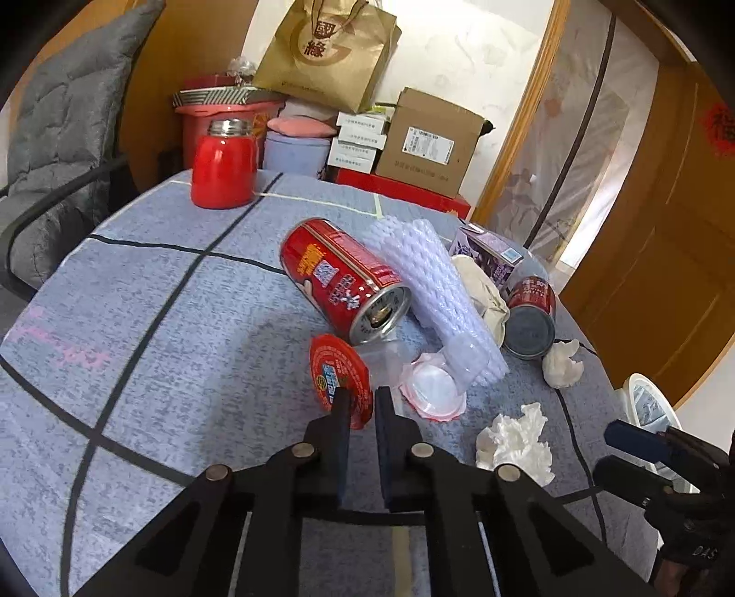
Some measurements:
Question: What's the distance to the pink cup @ (432,386) from the camera position (mm)?
Answer: 171mm or so.

Question: What distance separates the counter @ (160,350) from the red can @ (342,280) (mm)?
Answer: Just about 116mm.

Question: How far into the scene is the tissue @ (514,443), counting from the camera (mm)?
Answer: Estimated at 116mm.

Question: Give me the range from the camera to the point at (437,413). Report lengths in mm.
Answer: That's 156mm.

Question: Between the pink cup @ (432,386) and the tissue @ (514,443), how far is it (mm)?
Answer: Estimated: 66mm.

Question: As seen in the photo, which lies farther from the camera: the point at (208,168) or the counter @ (160,350)?
Answer: The more distant is the point at (208,168).

